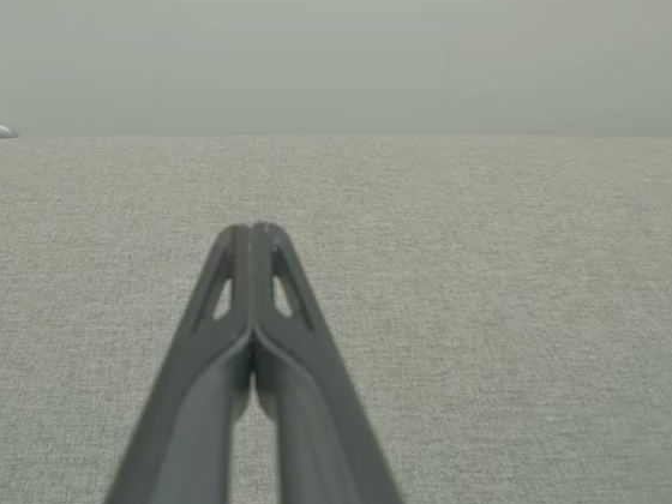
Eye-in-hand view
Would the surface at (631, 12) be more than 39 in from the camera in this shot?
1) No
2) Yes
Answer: 1
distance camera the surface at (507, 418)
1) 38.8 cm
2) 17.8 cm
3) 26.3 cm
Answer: 3
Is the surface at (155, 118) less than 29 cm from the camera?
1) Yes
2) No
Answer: 2
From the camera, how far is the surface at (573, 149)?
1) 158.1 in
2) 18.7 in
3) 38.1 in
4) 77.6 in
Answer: 2
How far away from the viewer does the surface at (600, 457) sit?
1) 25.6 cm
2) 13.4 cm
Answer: 1
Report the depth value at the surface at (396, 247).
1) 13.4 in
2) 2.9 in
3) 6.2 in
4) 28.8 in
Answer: 1
